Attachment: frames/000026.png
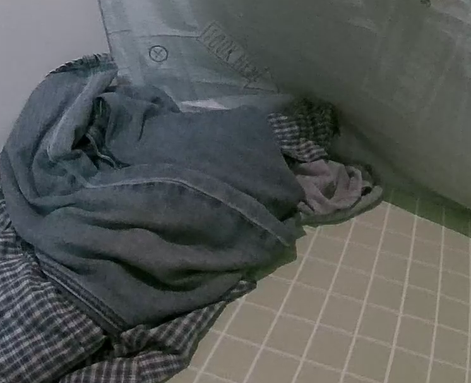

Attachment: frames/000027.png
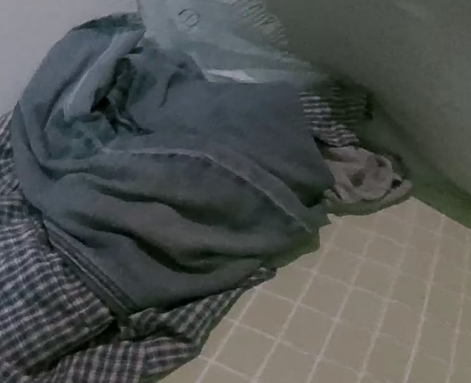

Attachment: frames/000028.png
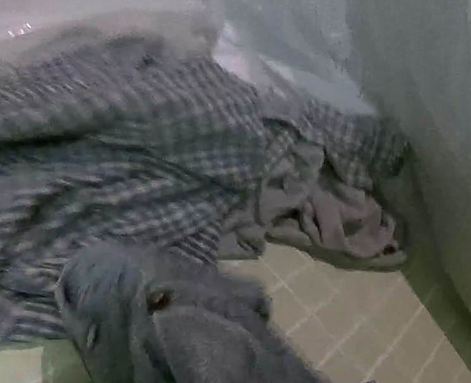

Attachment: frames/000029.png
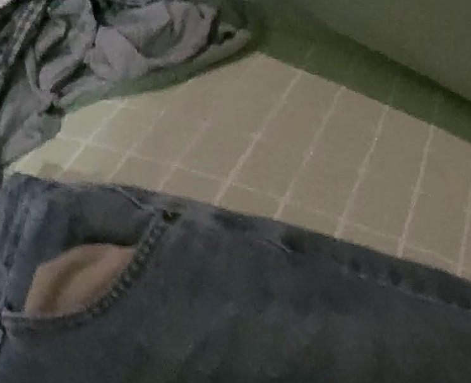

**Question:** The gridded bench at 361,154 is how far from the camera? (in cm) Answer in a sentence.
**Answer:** Along the camera's viewing axis, the gridded bench at 361,154 is 32.5 cm out.

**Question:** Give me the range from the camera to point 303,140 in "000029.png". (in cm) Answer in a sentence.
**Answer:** In camera coordinates, point 303,140 in "000029.png" has a depth of 33.6 cm.

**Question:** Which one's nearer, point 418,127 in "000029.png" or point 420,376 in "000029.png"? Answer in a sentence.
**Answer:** Of the two, point 418,127 in "000029.png" and point 420,376 in "000029.png", the one nearest the camera is point 420,376 in "000029.png".

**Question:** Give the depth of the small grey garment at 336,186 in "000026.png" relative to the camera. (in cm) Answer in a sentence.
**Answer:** In camera coordinates, the small grey garment at 336,186 in "000026.png" has a depth of 60.5 cm.

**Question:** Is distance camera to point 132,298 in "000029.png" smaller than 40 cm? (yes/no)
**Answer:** yes

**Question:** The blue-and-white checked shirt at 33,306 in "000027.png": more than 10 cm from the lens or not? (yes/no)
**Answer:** yes

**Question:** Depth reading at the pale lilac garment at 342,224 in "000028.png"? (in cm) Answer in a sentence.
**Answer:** The scene depth at the pale lilac garment at 342,224 in "000028.png" is 48.6 cm.

